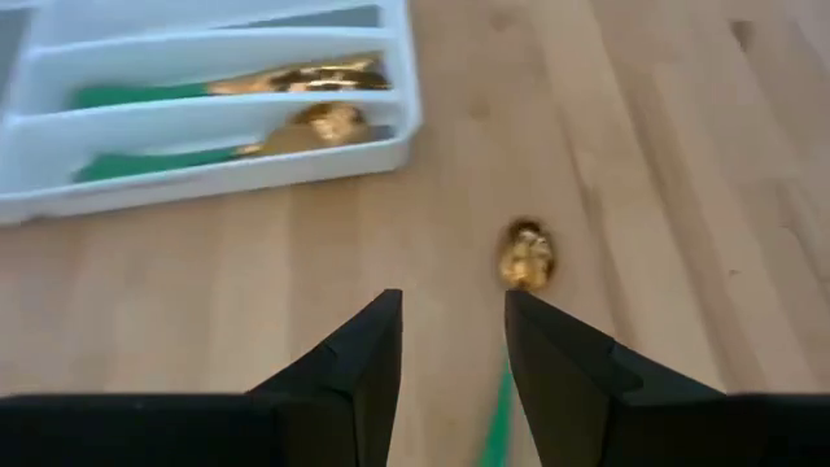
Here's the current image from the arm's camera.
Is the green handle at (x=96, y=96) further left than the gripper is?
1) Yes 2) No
1) Yes

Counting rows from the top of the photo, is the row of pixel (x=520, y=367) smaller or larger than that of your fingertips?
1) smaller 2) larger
2) larger

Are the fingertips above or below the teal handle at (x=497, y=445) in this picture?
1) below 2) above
2) above

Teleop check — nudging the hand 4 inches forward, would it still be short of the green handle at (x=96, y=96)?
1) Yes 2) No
1) Yes

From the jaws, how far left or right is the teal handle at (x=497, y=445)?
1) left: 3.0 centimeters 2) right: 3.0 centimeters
2) right: 3.0 centimeters

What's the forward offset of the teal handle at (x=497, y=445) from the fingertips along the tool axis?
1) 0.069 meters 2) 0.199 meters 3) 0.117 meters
1) 0.069 meters

